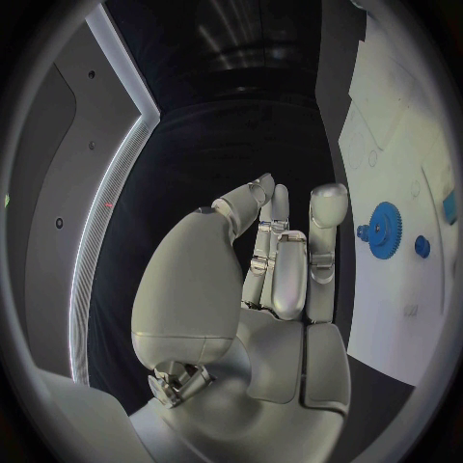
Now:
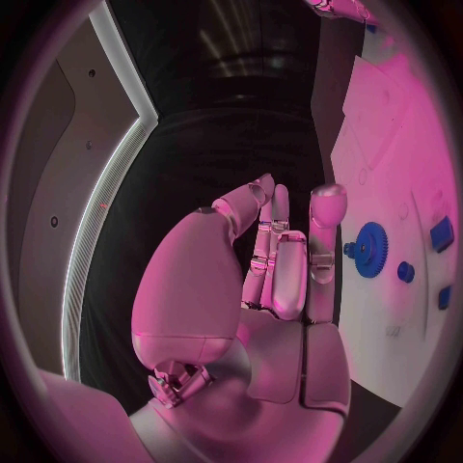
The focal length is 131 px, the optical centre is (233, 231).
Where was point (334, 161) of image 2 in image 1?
[342, 146]
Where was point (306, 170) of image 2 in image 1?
[312, 159]
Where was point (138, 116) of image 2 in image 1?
[140, 114]
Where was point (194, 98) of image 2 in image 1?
[195, 93]
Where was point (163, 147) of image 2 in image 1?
[166, 143]
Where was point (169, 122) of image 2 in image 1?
[171, 119]
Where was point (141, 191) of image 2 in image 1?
[145, 188]
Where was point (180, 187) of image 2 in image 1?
[185, 182]
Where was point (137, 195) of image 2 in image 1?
[142, 192]
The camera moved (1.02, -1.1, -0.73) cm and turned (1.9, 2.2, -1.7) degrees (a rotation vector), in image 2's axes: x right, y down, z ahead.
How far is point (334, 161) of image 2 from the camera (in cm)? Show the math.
In image 1: (342, 146)
Lens distortion: too large to triangulate
Depth by eye ≈ 23.9 cm
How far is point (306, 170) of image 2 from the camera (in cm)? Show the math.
In image 1: (312, 159)
Lens distortion: too large to triangulate
Depth by eye ≈ 65.0 cm
